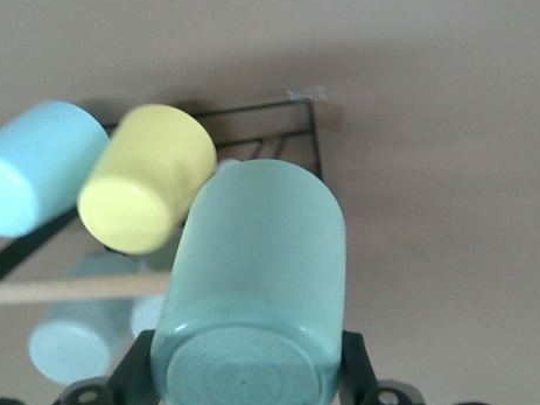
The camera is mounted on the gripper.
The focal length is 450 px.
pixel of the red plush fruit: not in view
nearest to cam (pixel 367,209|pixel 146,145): pixel 146,145
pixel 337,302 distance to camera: 0.142 m
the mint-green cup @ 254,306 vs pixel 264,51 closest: the mint-green cup @ 254,306
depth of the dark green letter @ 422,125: not in frame
